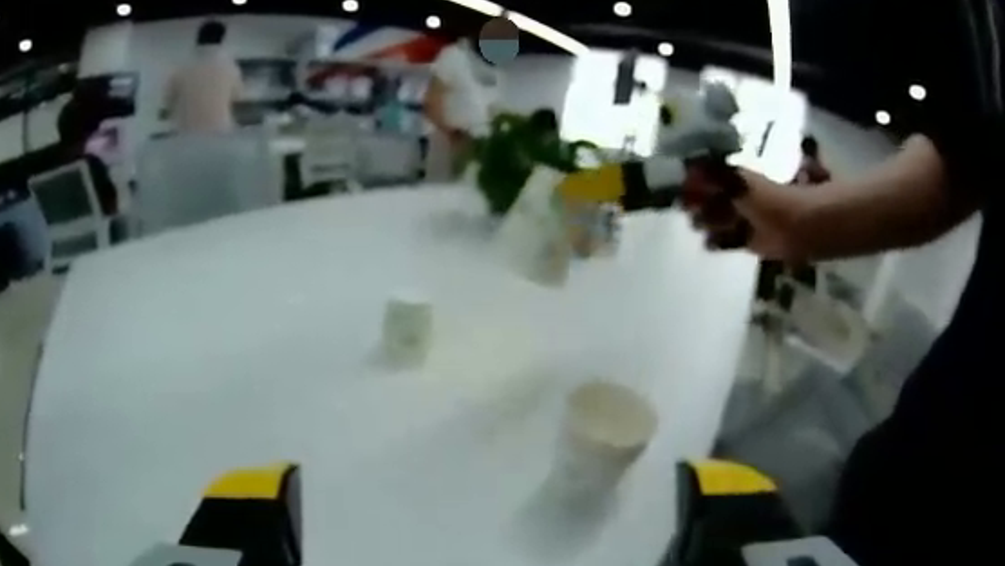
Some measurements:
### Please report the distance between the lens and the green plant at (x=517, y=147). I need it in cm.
79.0

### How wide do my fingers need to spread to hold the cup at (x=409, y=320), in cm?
5.8

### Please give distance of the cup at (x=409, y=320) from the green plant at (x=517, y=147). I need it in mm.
534

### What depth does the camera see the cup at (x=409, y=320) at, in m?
0.430

